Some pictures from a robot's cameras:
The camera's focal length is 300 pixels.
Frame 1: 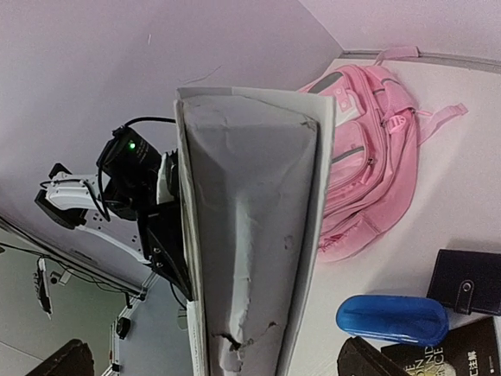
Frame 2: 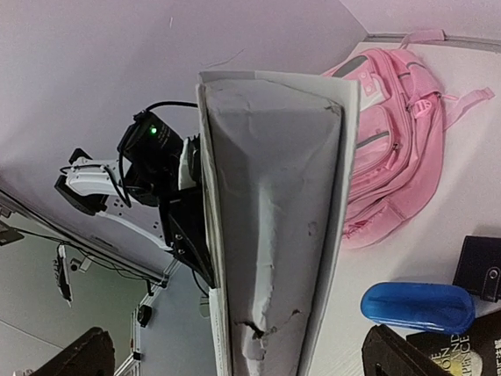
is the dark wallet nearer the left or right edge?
Right.

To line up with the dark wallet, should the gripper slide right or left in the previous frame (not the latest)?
Right.

